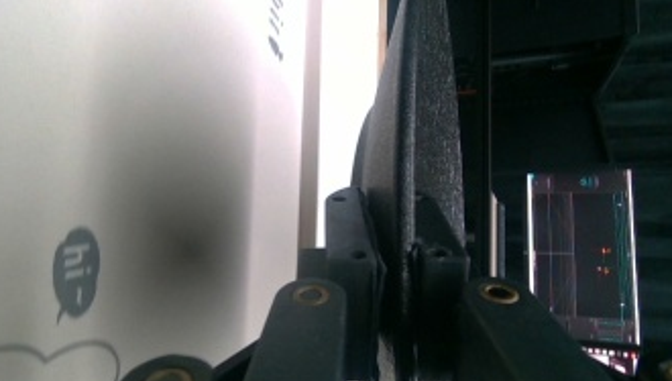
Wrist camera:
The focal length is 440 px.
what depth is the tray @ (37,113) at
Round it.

Close to 0.15 m.

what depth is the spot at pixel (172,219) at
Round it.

Close to 0.20 m.

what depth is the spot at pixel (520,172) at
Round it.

Close to 1.61 m.

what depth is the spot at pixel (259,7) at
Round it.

Close to 0.28 m.

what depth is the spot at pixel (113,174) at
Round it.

Close to 0.17 m.

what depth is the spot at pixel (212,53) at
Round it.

Close to 0.23 m.

